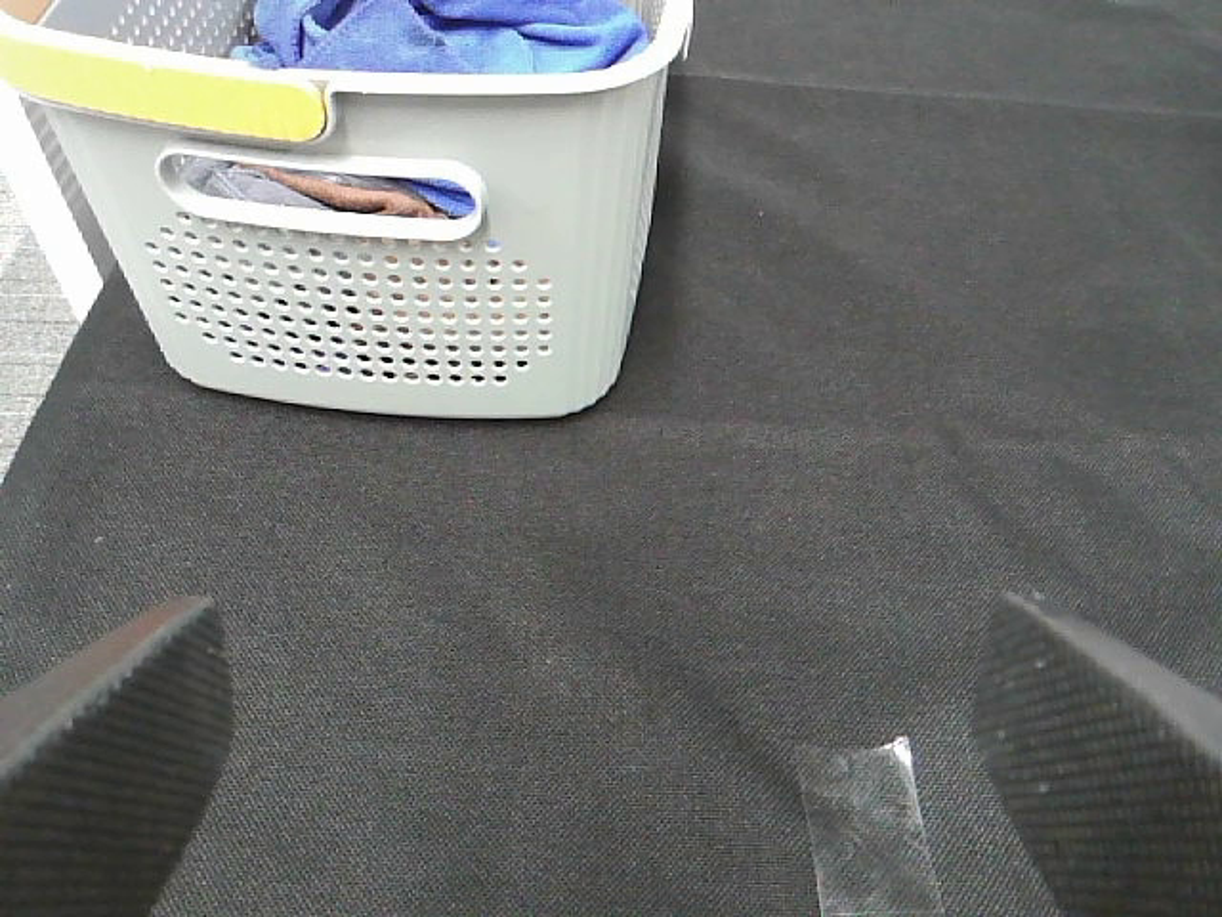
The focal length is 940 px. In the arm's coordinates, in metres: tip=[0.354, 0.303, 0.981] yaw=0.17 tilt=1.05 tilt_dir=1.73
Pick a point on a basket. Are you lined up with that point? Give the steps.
Basket: pixel (384, 308)
Spot straight below the gripper: below the image
Offset right in the image ≈ -0.086 m
Offset up in the image ≈ 0.238 m
Image right, in the arm's axes = (cos(yaw), sin(yaw)) = (cos(0.17), sin(0.17)) = (0.986, 0.169)
Image up, in the arm's axes = (-sin(yaw), cos(yaw)) = (-0.169, 0.986)
Move = offset right × image right + offset up × image up = -0.086 × (0.986, 0.169) + 0.238 × (-0.169, 0.986) = (-0.125, 0.220) m
New position = tip + move = (0.354, 0.303) + (-0.125, 0.220) = (0.229, 0.523) m
Length of the move = √((-0.125)² + 0.220²) = 0.253 m
Lined up (within 0.02 m)? 0.253 ≥ 0.02, so no
